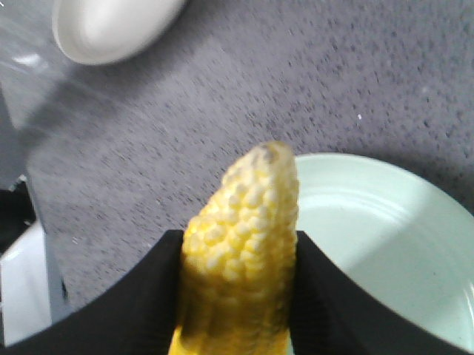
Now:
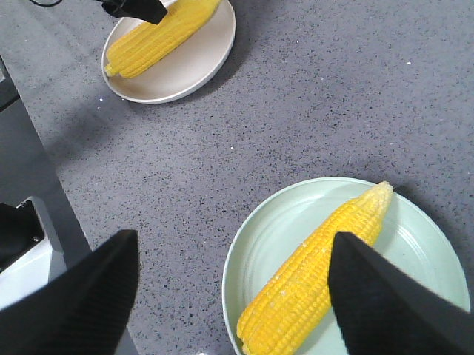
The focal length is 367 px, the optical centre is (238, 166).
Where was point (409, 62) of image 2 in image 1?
out of view
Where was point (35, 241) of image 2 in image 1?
[26, 225]
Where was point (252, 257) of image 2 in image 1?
hidden
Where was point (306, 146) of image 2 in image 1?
[294, 102]
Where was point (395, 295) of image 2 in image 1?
on the gripper
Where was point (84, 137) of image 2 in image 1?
[46, 110]
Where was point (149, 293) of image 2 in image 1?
hidden
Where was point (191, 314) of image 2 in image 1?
hidden
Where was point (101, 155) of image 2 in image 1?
[61, 131]
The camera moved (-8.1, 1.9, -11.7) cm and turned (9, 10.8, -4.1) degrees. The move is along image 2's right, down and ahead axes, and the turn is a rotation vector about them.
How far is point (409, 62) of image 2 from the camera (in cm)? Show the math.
Match in image 1: out of view, so can't triangulate
Estimated depth ≈ 39.7 cm
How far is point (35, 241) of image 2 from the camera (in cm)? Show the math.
Match in image 1: (26, 225)
Lens distortion: small
With the camera's turn undone = (26, 225) rotated by (-9, -10.8, 4.1) degrees = (-97, 279)
Parallax in x = -97 - 35 = -132 px
Pixels from centre = -97 - 238 = -335 px
Depth = (focal length * move right - pixels from centre * move ahead) / parallax = (367 * (-8.1) - (-335) * (-11.7)) / (-132) = (-2972.7 - 3919.5) / (-132) = -6892.2 / (-132) = 52.2 cm
